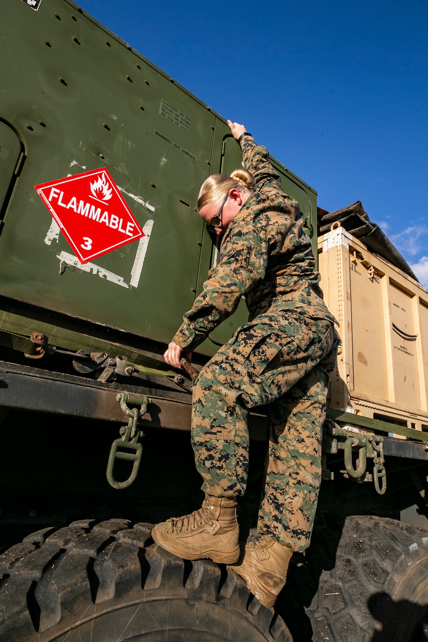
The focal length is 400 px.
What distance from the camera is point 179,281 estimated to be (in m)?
2.11

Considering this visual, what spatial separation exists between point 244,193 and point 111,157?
67 cm

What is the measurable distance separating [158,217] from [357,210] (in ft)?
7.53

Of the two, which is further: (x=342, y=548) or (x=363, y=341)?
(x=363, y=341)

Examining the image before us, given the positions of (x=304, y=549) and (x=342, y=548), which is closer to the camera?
(x=304, y=549)

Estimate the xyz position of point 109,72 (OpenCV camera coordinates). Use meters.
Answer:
(-0.52, -1.25, 2.03)

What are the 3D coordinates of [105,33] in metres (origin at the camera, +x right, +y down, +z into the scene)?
(-0.55, -1.46, 2.05)

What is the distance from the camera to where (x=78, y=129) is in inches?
72.5

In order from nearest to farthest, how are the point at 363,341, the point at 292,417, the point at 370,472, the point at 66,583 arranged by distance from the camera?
1. the point at 66,583
2. the point at 292,417
3. the point at 370,472
4. the point at 363,341

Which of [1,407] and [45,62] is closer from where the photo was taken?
[1,407]

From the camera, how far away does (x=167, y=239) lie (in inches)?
82.7

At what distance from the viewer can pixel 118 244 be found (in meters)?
1.85

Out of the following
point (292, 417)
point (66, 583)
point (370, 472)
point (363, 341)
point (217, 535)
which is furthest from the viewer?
point (363, 341)

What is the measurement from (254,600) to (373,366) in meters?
2.39

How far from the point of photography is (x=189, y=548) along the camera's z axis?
4.12ft

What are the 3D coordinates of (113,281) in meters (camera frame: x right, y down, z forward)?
(-0.45, -0.18, 1.82)

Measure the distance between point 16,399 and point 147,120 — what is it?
1693 mm

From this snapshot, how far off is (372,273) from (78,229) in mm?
2750

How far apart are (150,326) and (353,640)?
1.58 m

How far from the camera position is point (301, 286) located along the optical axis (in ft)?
6.02

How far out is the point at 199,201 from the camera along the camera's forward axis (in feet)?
6.68

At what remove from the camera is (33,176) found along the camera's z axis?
1.64 meters

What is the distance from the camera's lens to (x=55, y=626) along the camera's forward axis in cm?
96
